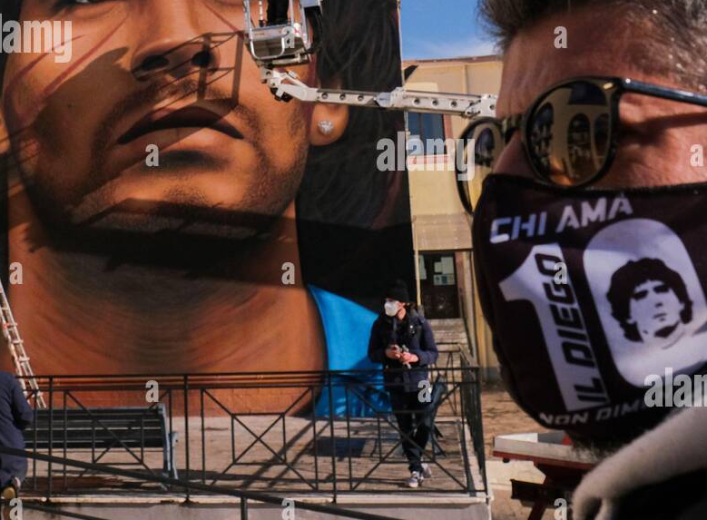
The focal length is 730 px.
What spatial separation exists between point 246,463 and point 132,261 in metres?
4.94

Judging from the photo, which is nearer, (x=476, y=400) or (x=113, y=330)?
(x=476, y=400)

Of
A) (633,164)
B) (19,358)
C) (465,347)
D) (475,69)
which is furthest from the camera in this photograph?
(475,69)

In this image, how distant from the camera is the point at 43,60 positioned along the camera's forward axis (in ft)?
43.5

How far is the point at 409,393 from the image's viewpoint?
873 centimetres

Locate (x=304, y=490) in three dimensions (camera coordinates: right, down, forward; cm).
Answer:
(-50, 242, 801)

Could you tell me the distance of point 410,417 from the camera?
28.7ft

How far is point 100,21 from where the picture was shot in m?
13.1

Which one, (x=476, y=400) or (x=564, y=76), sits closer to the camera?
(x=564, y=76)

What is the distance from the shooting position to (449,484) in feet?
26.3

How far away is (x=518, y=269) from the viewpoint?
4.65 ft

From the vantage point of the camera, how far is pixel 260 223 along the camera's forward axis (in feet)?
40.9

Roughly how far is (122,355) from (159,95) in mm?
4414

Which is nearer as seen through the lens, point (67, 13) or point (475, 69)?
point (67, 13)

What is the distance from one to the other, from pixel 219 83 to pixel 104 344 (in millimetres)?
4765

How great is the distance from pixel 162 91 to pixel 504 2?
12.0m

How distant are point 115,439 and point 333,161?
5664 millimetres

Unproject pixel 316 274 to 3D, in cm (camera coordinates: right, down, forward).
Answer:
(-60, 23, 1229)

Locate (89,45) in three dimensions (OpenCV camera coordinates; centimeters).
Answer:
(-463, -379, 1307)

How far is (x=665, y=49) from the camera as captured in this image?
4.21ft

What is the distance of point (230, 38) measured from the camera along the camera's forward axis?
12.6 metres

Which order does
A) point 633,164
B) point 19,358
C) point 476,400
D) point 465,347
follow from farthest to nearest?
1. point 465,347
2. point 19,358
3. point 476,400
4. point 633,164

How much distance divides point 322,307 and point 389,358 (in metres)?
3.44
